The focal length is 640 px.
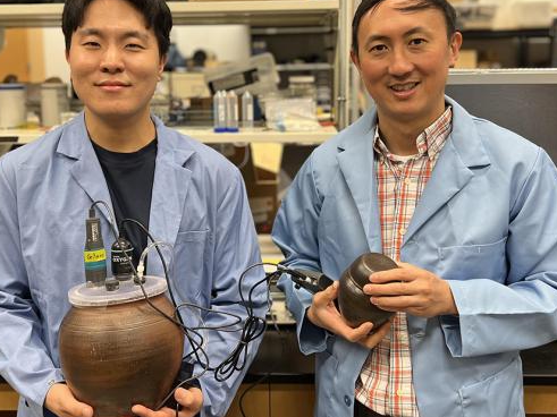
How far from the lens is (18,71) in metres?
5.22

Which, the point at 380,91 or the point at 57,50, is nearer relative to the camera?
the point at 380,91

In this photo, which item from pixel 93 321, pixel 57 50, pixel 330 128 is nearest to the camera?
pixel 93 321

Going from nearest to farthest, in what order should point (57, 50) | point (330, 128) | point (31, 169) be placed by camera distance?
point (31, 169) < point (330, 128) < point (57, 50)

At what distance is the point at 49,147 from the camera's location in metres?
1.31

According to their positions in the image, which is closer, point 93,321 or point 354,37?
point 93,321

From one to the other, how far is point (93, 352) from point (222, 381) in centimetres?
31

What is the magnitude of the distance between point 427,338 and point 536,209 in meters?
0.33

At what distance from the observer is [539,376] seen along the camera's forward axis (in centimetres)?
155

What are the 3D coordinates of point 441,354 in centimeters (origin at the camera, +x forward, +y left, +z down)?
(126, -32, 29)

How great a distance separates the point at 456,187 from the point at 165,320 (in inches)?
24.4

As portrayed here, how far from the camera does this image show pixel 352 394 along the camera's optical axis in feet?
4.29

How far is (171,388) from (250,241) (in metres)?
0.36

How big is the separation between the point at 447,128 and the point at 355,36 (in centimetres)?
27

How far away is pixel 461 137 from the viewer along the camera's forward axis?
130cm

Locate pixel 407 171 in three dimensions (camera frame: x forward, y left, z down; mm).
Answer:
(1338, -269, -77)

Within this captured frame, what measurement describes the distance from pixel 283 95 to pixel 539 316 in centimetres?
131

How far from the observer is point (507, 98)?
1782 mm

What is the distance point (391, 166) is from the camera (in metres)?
1.36

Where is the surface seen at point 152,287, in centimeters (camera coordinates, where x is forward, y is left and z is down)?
(115, 23, 14)

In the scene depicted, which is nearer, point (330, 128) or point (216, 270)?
point (216, 270)

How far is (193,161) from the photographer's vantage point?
1.35 metres

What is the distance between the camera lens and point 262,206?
248 centimetres
